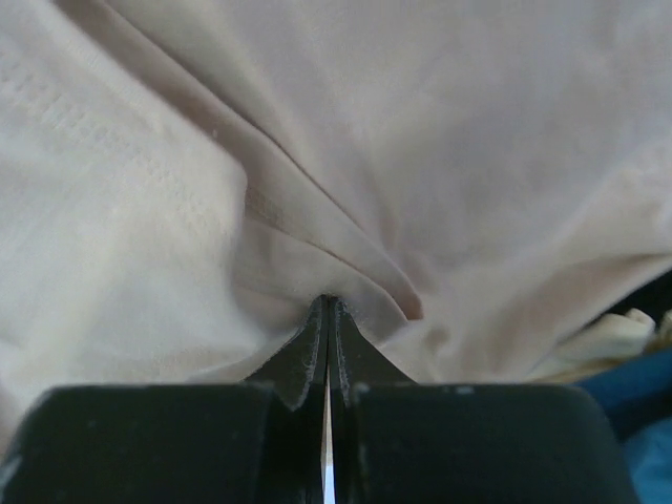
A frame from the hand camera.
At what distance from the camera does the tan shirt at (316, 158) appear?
Looks like 12.0 cm.
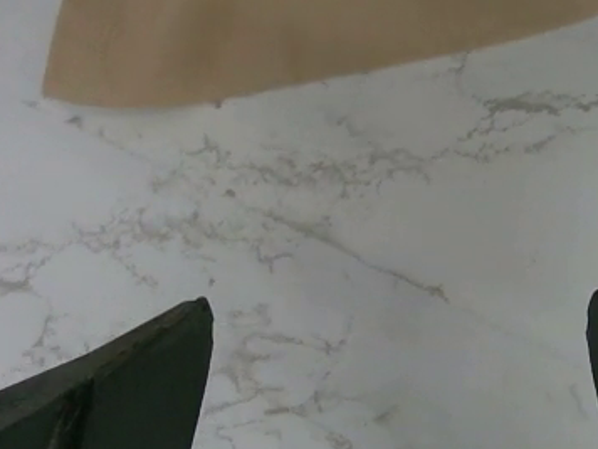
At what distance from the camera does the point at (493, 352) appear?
Looks like 23.5 cm.
